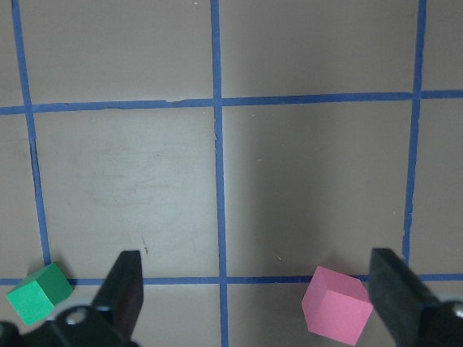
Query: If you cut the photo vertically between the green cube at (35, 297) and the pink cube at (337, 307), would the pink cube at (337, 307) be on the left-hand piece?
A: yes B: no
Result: B: no
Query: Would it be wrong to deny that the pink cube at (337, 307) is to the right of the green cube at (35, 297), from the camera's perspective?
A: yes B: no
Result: A: yes
